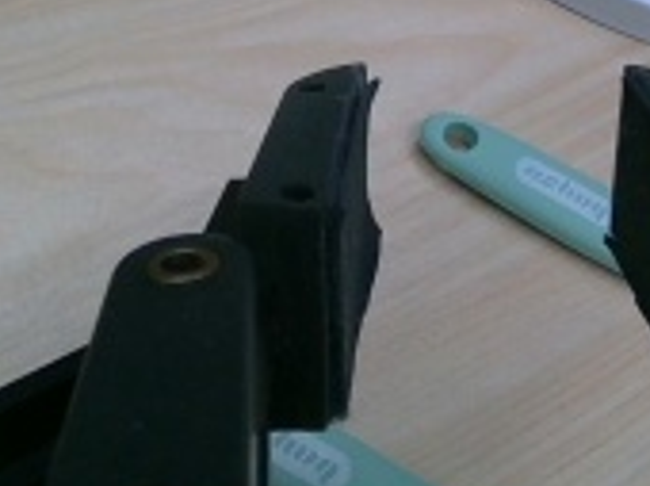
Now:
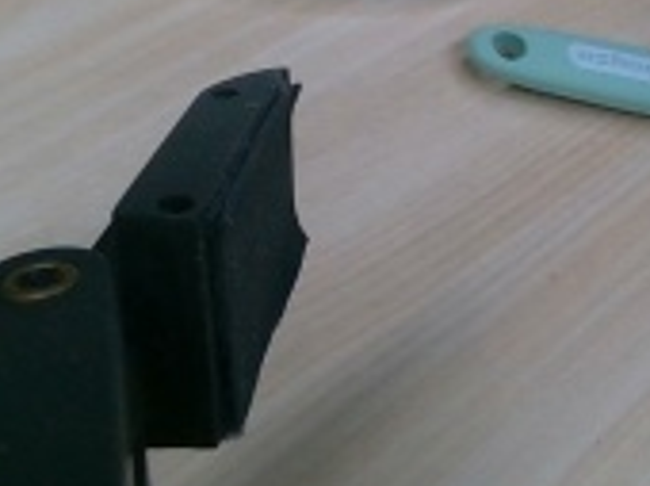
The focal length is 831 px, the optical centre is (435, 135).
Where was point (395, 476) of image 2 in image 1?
out of view
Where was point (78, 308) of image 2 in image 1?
on the gripper
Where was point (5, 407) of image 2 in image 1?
on the gripper
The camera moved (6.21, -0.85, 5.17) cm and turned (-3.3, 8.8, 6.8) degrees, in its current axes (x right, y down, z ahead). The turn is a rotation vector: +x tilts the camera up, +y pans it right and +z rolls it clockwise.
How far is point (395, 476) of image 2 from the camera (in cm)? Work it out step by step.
Same point in image 1: out of view, so can't triangulate
Depth by eye ≈ 13.3 cm
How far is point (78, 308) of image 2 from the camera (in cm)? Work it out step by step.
Same point in image 1: it moves with the camera, so can't triangulate
Depth by eye ≈ 6.7 cm
